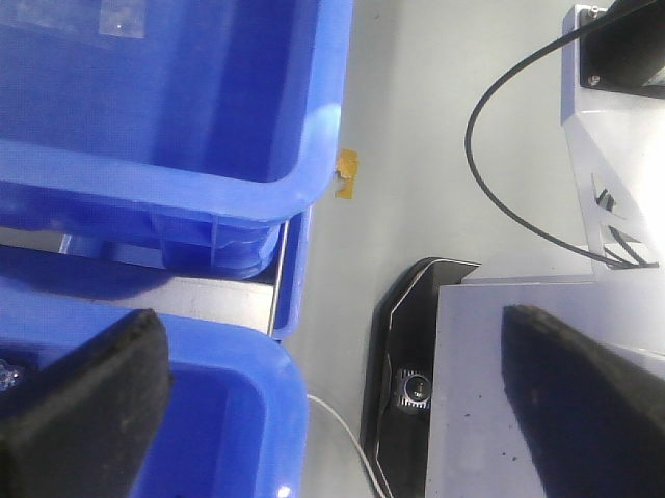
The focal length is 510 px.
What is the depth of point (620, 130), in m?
0.440
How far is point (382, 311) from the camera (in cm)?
106.9
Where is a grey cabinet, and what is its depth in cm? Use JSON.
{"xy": [489, 394], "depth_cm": 74.6}
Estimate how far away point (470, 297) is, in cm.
84.6
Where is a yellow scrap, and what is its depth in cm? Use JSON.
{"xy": [347, 172], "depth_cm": 119.8}
